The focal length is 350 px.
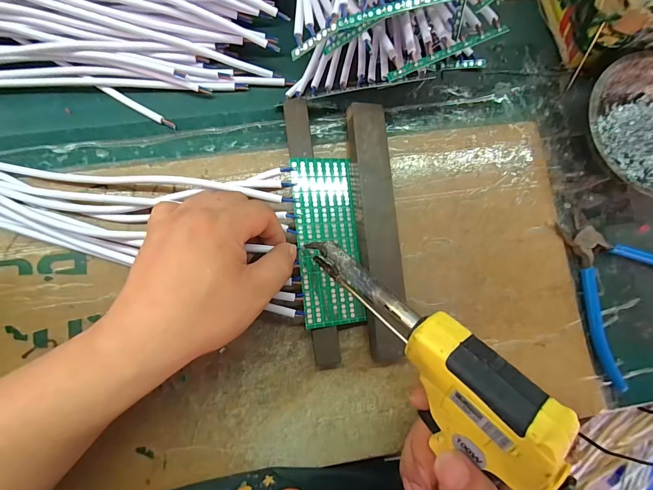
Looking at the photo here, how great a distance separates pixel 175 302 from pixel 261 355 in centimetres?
11.2

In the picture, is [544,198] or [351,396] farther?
[544,198]

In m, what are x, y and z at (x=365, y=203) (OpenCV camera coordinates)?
(0.031, -0.033, 0.280)

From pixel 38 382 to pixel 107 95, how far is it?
238 millimetres

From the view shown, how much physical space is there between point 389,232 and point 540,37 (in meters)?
0.259

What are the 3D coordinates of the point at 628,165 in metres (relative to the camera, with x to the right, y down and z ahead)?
(0.277, -0.073, 0.321)

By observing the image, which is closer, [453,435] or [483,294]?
[453,435]

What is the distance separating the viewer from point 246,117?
0.311m

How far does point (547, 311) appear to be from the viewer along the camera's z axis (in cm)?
30.0

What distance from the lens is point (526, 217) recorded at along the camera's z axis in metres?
0.311

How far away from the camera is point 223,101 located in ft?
1.016

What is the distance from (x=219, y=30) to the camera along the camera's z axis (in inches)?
11.64

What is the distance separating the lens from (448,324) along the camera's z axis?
19.0cm

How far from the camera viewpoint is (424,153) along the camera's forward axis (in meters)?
0.311

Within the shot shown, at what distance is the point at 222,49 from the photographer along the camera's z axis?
309 mm

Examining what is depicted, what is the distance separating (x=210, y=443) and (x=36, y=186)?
25.0cm

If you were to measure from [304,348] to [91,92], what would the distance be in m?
0.285

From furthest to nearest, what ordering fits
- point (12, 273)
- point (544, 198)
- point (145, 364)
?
1. point (544, 198)
2. point (12, 273)
3. point (145, 364)

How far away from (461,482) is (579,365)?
18.7 cm

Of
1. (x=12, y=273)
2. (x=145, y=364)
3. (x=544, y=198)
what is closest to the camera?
(x=145, y=364)

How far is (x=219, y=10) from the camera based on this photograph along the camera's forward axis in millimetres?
290

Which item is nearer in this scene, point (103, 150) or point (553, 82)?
point (103, 150)

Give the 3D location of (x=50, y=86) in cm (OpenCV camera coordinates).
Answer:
(-23.7, -13.6, 30.0)
